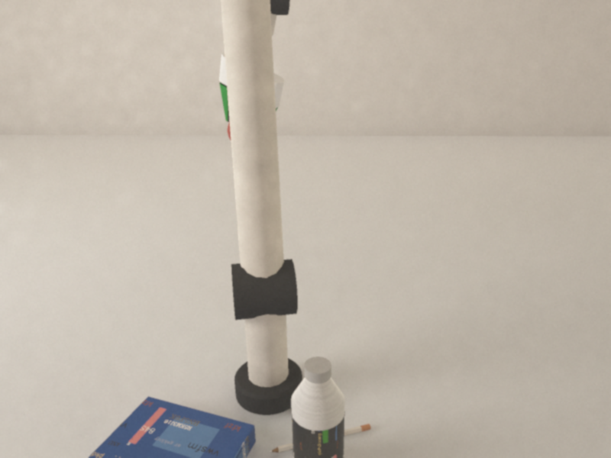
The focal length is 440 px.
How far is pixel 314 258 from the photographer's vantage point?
1.143 m

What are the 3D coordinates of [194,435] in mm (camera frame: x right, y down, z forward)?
(-141, 262, 564)

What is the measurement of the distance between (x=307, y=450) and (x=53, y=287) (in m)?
0.783

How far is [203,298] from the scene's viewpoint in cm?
95.3

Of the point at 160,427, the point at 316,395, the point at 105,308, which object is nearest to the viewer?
the point at 316,395

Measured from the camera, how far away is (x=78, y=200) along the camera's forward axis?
1.685 meters

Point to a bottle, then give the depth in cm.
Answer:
(318, 413), 47.9 cm

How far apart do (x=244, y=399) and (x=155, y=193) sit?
1.296 metres

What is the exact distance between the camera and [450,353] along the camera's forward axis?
0.759m

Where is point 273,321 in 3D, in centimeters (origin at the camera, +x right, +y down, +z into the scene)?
(-4.3, 12.6, 60.3)

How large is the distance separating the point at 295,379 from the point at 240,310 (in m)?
0.153

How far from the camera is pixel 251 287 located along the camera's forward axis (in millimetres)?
575

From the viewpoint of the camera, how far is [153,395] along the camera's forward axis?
675 mm

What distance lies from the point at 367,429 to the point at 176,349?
36.6cm

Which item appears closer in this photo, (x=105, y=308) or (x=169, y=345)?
(x=169, y=345)

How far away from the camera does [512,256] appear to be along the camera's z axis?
1.133 metres

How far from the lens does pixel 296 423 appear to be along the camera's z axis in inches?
19.51

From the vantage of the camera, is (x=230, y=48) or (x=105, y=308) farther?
(x=105, y=308)
